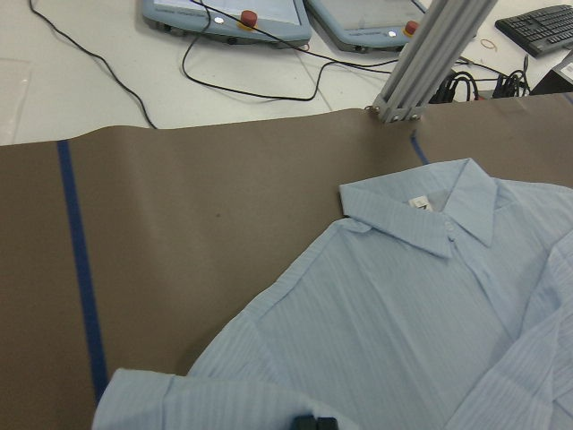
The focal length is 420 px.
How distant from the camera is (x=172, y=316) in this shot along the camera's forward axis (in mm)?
328

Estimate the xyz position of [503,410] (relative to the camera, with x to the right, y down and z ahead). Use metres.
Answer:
(0.186, 0.166, 0.356)

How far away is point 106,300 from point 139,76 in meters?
0.421

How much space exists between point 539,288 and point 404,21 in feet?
2.210

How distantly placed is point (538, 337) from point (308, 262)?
0.242 meters

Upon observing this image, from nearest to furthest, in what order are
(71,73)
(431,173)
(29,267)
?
1. (29,267)
2. (431,173)
3. (71,73)

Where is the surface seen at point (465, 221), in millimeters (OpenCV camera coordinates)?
(203, 5, 475)

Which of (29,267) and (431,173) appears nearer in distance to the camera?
(29,267)

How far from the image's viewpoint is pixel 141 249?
35.3cm

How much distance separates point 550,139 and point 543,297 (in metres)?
0.314

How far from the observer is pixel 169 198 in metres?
0.390

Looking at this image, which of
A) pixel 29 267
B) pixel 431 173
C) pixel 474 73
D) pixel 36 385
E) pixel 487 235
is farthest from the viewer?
pixel 474 73

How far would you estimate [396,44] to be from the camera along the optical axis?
0.843 meters

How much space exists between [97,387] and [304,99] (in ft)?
1.800

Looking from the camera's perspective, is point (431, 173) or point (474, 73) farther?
point (474, 73)

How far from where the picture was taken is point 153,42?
2.230 feet

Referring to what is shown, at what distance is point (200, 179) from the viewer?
41.2 centimetres

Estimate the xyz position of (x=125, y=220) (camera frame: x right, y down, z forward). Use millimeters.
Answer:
(-141, 3, 364)

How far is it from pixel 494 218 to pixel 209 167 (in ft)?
1.105

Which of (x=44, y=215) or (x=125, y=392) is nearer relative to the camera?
(x=125, y=392)

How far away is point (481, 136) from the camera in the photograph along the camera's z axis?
59.0cm

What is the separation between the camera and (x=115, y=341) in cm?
30.6

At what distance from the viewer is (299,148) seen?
47.7 cm
